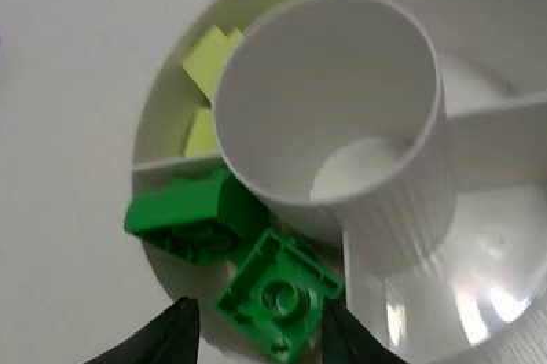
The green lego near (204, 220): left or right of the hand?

left

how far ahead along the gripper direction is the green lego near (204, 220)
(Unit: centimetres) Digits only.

3

